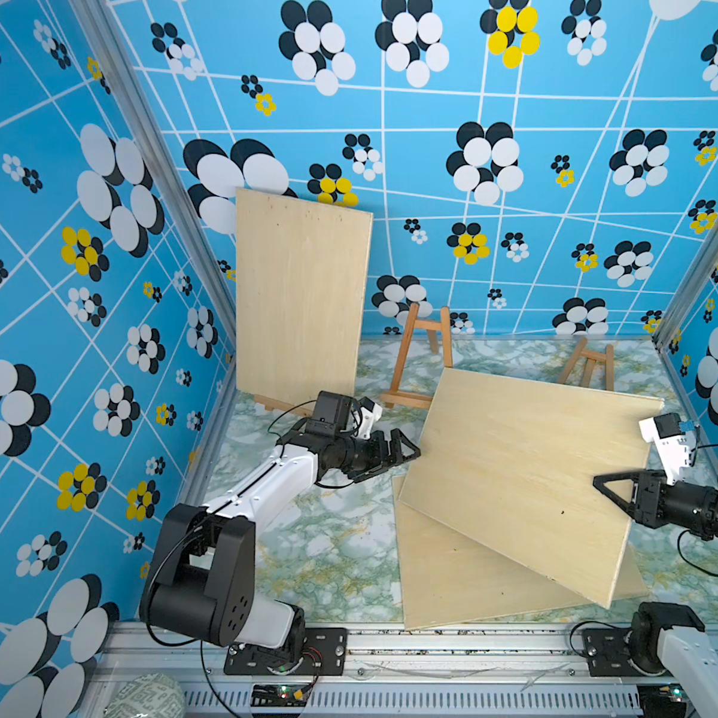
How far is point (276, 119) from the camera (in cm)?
84.2
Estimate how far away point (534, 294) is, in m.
1.168
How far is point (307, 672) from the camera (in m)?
0.733
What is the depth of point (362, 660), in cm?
74.9
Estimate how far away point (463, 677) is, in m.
0.730
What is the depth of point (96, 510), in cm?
73.7
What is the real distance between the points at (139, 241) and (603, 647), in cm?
111.8
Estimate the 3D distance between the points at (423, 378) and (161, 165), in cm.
72.1
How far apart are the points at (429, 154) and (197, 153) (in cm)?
46.4
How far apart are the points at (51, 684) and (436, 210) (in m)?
1.066
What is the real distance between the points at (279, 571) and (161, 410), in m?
0.411
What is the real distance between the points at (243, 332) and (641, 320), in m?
1.038
